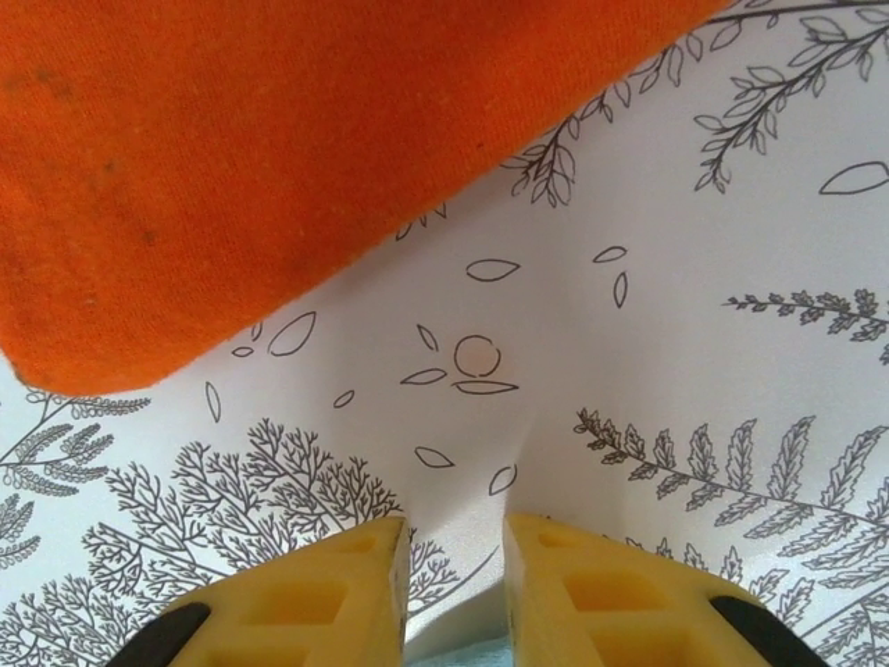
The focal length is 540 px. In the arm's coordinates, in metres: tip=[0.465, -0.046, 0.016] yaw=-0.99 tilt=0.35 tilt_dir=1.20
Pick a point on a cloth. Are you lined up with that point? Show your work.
Cloth: pixel (209, 153)
Going straight down, the gripper lands at: (457, 535)
Offset right in the picture ≈ -0.027 m
Offset up in the picture ≈ 0.062 m
Picture right, in the arm's axes = (cos(yaw), sin(yaw)) = (cos(-0.99), sin(-0.99)) = (0.549, -0.836)
Picture up, in the arm's axes = (-sin(yaw), cos(yaw)) = (0.836, 0.549)
Move = offset right × picture right + offset up × picture up = -0.027 × (0.549, -0.836) + 0.062 × (0.836, 0.549) = (0.037, 0.057) m
Goal = tip + move = (0.465, -0.046) + (0.037, 0.057) = (0.502, 0.011) m
Distance to move = √(0.037² + 0.057²) = 0.068 m
Lined up (within 0.02 m)? 0.068 ≥ 0.02, so no
